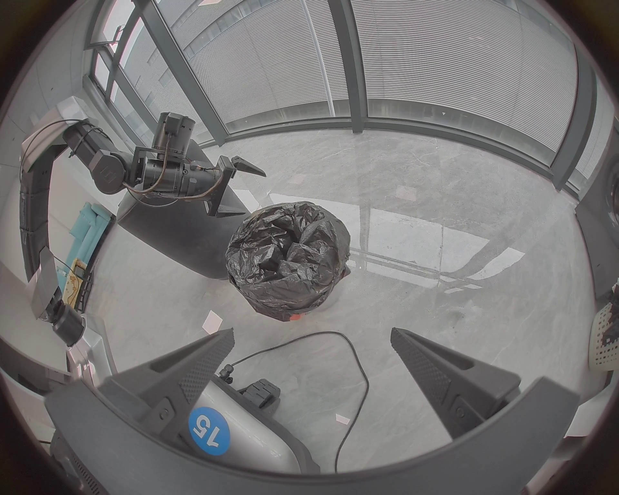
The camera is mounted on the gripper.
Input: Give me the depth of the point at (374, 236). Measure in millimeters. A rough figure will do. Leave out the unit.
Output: 560
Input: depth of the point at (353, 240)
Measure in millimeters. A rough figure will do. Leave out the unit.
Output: 579
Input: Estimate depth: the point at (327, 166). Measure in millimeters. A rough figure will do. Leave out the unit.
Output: 832
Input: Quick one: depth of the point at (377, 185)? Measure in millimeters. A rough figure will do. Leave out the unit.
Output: 675
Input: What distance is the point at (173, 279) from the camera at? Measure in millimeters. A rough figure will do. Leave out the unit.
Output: 736
